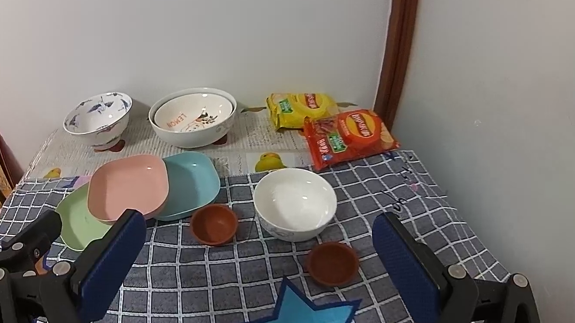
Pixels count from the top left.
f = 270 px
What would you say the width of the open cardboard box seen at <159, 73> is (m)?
open cardboard box not found

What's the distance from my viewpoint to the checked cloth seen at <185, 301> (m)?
about 0.298 meters

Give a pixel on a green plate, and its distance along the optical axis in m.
<81, 223>, 0.385 meters

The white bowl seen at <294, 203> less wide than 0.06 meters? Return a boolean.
false

